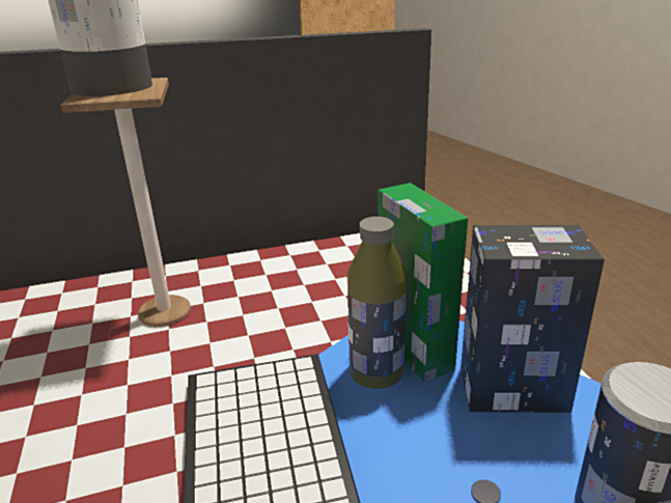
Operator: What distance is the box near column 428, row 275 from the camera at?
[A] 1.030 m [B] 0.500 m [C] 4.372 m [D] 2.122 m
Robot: B
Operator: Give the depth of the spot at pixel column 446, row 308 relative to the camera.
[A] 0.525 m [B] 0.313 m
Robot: A
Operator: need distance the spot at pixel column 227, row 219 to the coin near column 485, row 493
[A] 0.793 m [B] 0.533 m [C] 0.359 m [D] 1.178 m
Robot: B
